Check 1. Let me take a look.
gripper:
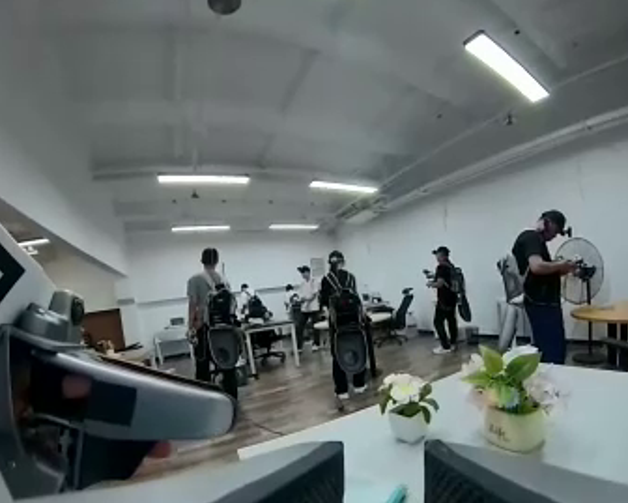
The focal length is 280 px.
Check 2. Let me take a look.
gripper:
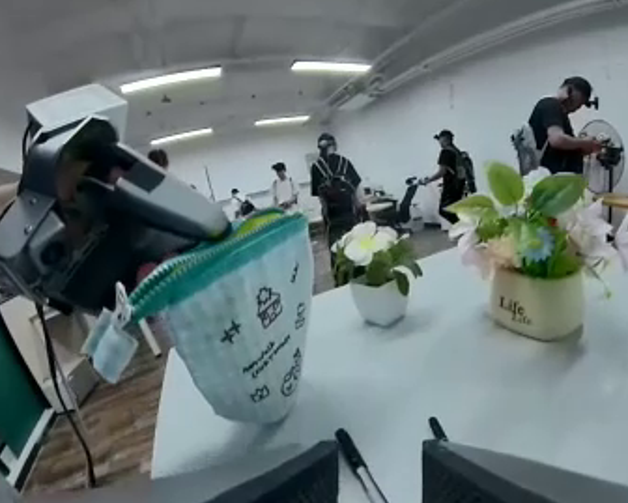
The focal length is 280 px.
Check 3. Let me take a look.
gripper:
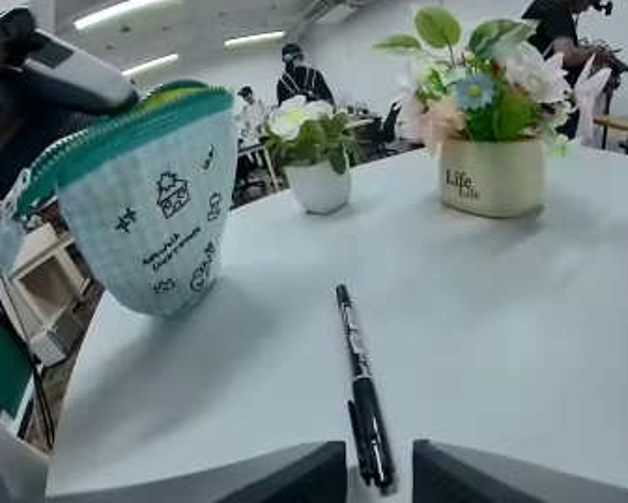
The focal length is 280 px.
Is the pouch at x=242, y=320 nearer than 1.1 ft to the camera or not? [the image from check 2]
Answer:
Yes.
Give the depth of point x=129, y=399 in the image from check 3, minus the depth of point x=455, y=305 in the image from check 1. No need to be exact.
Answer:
-12 ft.
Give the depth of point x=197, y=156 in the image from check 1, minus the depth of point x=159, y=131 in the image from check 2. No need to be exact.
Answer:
-3 ft.
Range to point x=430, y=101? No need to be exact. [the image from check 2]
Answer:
14 ft.
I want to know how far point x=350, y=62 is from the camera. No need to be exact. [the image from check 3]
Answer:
16 ft.
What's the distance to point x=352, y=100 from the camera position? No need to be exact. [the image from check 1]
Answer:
12 ft.
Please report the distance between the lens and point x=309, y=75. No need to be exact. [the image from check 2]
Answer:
16 ft.
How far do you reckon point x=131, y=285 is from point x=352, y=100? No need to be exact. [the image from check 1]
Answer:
18 ft.
